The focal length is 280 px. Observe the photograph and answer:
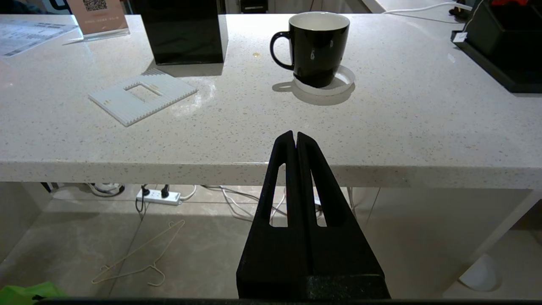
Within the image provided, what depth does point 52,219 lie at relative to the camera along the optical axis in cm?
122.3

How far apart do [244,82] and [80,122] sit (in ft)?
0.872

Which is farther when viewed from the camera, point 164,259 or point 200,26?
point 164,259

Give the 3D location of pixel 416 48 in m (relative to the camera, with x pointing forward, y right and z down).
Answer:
(0.605, 0.311, -0.242)

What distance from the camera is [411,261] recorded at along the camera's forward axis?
68.5cm

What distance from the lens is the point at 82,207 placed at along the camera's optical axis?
126.5cm

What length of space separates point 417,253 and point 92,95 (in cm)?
74.9

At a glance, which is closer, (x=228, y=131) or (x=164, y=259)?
(x=228, y=131)

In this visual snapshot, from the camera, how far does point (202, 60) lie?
0.554 meters

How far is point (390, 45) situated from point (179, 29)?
44.9 cm

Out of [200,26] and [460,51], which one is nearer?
[200,26]

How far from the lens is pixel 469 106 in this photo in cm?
43.6

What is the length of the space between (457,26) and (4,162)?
37.51 inches

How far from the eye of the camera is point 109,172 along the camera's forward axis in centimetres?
36.0

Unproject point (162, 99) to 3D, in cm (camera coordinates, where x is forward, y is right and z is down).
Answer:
(45.2, -18.3, -9.8)

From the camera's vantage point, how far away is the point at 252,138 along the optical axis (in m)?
0.381

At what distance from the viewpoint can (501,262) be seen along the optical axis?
0.639 meters
